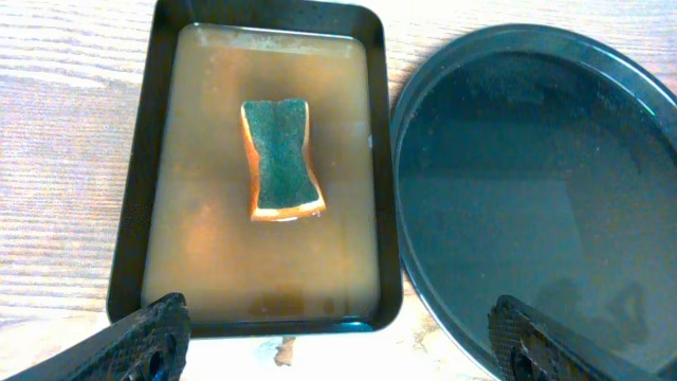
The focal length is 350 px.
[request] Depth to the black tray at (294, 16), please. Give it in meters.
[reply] 0.306 m
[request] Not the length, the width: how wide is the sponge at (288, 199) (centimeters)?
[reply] 4.6 cm
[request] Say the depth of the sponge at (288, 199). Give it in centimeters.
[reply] 24.9 cm
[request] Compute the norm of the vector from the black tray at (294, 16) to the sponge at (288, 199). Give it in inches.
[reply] 6.8 in
